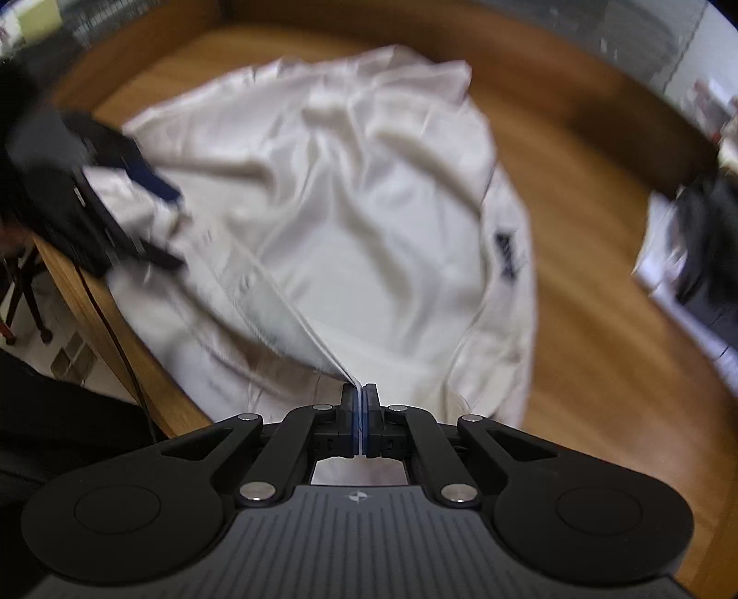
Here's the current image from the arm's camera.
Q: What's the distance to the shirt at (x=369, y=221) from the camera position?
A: 30.0cm
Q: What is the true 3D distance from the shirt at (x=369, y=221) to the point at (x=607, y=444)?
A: 30.5cm
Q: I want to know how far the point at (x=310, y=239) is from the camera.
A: 29.9cm
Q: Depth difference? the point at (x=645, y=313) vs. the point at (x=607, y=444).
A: 4.1cm
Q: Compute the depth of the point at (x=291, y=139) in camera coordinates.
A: 32.9cm
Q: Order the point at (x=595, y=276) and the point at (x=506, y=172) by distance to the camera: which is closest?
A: the point at (x=595, y=276)
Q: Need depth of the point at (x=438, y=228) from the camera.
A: 30.7cm
